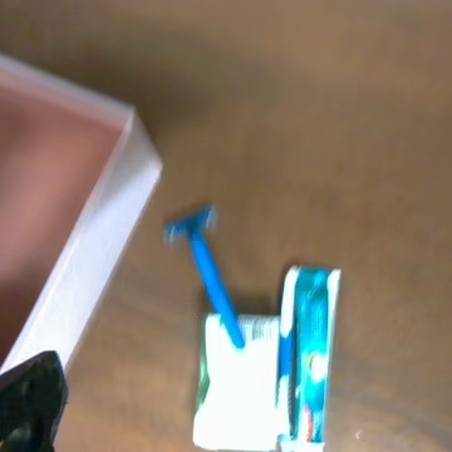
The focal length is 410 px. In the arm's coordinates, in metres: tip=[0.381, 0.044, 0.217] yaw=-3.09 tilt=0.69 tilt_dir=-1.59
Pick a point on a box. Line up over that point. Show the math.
Box: at (11, 163)
Spot straight below the gripper: (241, 347)
Error right in the image ≈ -0.191 m
Error up in the image ≈ 0.142 m
Image right, in the arm's axes = (cos(yaw), sin(yaw)) = (cos(-3.09), sin(-3.09)) = (-0.999, -0.052)
Image up, in the arm's axes = (-sin(yaw), cos(yaw)) = (0.052, -0.999)
Move = error right × image right + error up × image up = -0.191 × (-0.999, -0.052) + 0.142 × (0.052, -0.999) = (0.198, -0.132) m
Goal = tip + move = (0.381, 0.044) + (0.198, -0.132) = (0.579, -0.088) m
Length of the move = √(0.198² + (-0.132)²) = 0.238 m
Lined up already (within 0.02 m)? 0.238 ≥ 0.02, so no
